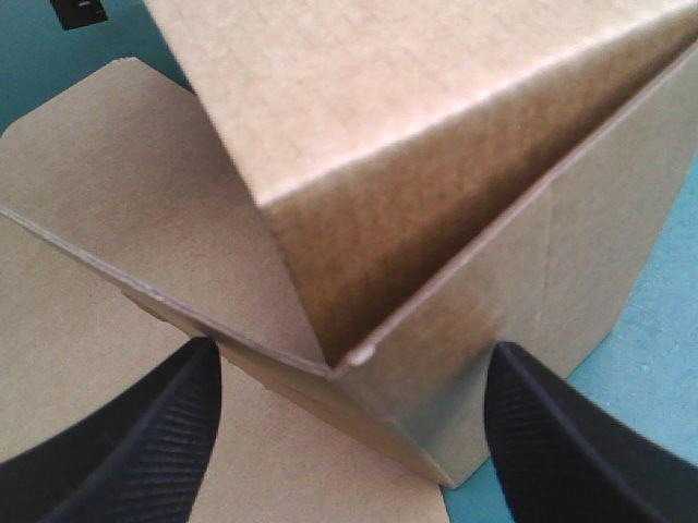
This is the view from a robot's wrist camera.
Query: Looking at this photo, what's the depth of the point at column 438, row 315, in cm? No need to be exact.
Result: 10
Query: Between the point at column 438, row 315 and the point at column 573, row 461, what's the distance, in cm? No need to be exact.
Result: 3
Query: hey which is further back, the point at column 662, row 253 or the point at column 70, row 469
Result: point at column 662, row 253
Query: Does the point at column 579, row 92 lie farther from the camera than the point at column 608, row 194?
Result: no
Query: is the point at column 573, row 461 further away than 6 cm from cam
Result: yes
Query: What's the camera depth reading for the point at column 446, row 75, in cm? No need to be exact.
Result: 8
